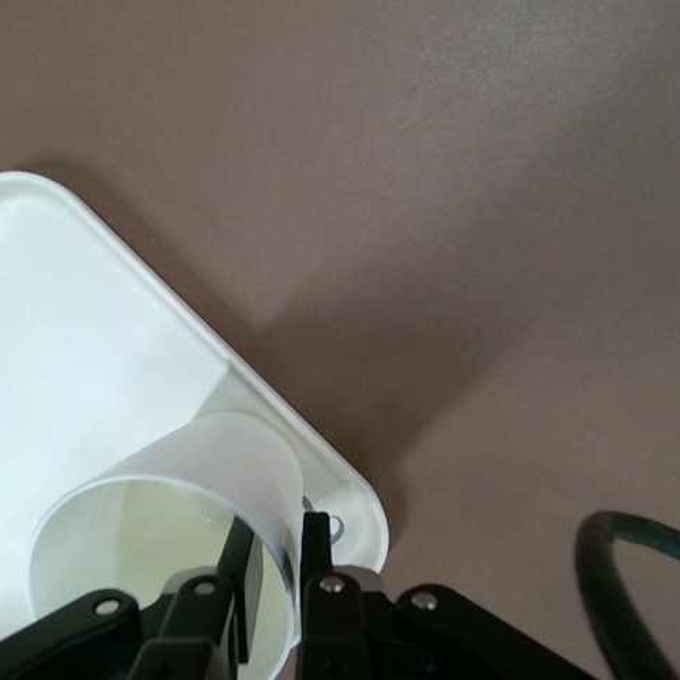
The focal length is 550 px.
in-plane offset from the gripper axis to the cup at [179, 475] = Left by 0.025 metres, up by 0.027 metres.
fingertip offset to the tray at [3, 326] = Left by 0.119 metres, up by 0.059 metres, forward by 0.072 metres.
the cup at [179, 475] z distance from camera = 0.144 metres.
